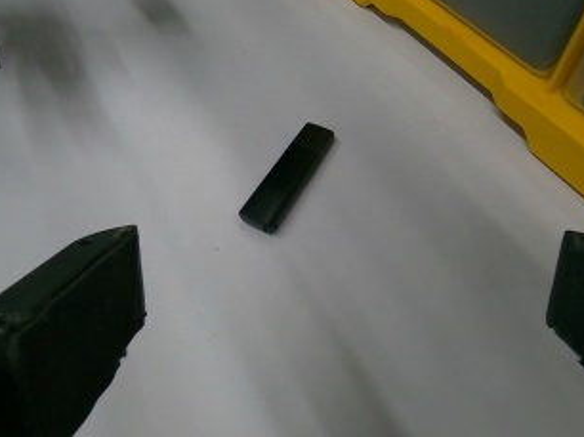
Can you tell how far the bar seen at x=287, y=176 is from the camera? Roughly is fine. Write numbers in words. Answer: eight inches
